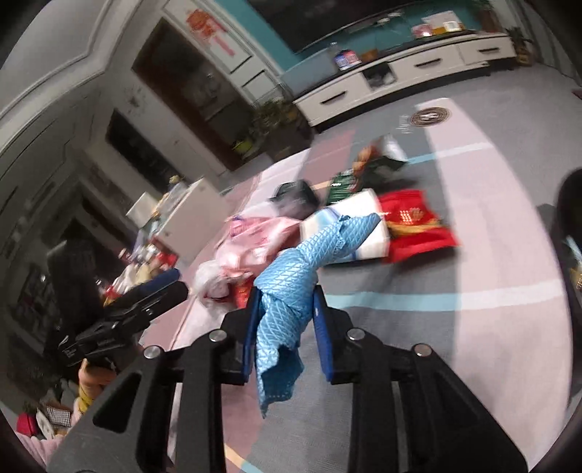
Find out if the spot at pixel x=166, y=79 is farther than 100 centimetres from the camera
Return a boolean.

true

